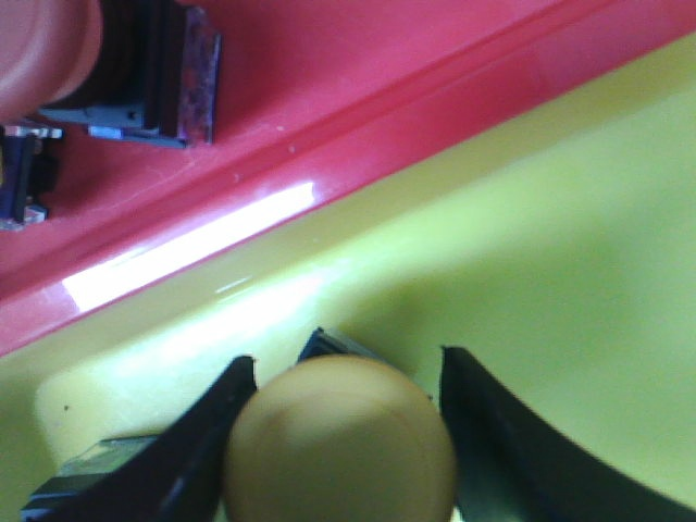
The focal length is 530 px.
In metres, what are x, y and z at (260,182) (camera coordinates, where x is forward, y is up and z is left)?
(0.134, 0.017, 0.021)

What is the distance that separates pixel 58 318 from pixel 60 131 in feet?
0.188

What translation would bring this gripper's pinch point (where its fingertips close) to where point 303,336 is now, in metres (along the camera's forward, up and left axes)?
(0.052, 0.004, 0.016)

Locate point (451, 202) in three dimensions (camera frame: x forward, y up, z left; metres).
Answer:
(0.160, 0.014, -0.032)

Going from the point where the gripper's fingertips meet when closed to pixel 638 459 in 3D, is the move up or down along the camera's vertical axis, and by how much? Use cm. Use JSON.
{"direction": "down", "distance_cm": 3.1}

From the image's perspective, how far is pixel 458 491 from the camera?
68mm

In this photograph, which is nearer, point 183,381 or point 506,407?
point 506,407

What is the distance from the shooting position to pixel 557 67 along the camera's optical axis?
0.123 metres

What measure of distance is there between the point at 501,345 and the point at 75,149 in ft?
0.471

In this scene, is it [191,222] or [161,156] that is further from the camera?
[161,156]

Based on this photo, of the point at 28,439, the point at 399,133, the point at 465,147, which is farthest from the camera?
the point at 28,439

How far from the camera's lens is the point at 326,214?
157mm

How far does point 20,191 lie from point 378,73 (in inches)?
4.20

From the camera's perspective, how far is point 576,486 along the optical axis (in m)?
0.066

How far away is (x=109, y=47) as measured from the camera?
107mm

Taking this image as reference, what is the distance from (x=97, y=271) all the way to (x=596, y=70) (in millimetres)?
131

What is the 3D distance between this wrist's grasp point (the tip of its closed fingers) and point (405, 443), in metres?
0.032

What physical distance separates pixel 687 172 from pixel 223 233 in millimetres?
129

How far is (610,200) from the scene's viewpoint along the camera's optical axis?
0.155 meters

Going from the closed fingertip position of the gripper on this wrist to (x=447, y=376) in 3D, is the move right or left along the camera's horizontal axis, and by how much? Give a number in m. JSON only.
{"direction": "right", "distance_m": 0.017}

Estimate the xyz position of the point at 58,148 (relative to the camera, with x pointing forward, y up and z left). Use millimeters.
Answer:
(166, 31, 88)

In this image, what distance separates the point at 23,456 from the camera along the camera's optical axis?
0.572 ft

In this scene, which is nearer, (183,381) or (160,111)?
(160,111)

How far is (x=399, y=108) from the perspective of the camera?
128 millimetres

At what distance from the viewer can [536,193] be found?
0.515 feet

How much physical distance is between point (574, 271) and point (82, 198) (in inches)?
5.97

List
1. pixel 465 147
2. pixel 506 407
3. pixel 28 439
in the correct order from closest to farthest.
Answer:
pixel 506 407 < pixel 465 147 < pixel 28 439
